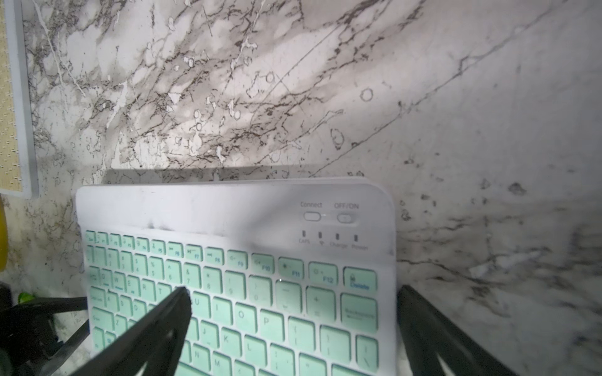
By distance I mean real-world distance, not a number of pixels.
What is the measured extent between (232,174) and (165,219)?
5.5cm

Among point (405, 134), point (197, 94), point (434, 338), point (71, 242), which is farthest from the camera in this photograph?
point (71, 242)

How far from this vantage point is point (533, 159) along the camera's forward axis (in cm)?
7.6

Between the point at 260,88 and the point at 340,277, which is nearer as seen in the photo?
the point at 340,277

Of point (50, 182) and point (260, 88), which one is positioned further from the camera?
point (50, 182)

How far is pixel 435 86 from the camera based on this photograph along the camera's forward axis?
8.7 centimetres

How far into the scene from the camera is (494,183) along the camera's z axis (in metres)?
0.08

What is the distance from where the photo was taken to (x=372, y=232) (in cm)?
9.3

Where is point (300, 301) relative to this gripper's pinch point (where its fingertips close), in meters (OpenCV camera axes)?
(0.003, 0.005, 0.011)

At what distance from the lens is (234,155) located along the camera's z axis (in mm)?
134

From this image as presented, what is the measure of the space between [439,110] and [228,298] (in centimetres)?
14.0

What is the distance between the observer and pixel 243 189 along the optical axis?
0.12 m

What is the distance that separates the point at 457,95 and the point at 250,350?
0.16 m

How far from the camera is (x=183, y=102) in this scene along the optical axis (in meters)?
0.15

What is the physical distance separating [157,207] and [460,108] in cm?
17.6

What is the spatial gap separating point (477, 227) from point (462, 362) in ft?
0.15

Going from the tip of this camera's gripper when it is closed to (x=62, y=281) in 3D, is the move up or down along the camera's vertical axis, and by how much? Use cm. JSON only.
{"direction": "down", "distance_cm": 6.4}

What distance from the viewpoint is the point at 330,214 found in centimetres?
10.0

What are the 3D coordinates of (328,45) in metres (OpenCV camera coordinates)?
(0.017, -0.064, 0.105)

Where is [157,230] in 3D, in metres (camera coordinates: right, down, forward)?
(-0.094, 0.030, 0.144)

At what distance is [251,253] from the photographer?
0.383 ft

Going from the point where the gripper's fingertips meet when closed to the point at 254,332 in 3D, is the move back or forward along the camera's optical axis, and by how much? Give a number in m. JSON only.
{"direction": "forward", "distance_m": 0.023}

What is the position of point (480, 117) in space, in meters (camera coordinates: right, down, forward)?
(0.073, -0.024, 0.082)

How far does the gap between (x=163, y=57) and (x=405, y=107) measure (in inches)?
6.71

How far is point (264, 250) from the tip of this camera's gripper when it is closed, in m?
0.03

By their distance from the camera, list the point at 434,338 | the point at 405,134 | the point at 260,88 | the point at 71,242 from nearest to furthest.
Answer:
the point at 434,338 < the point at 405,134 < the point at 260,88 < the point at 71,242

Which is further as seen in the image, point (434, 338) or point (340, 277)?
point (340, 277)
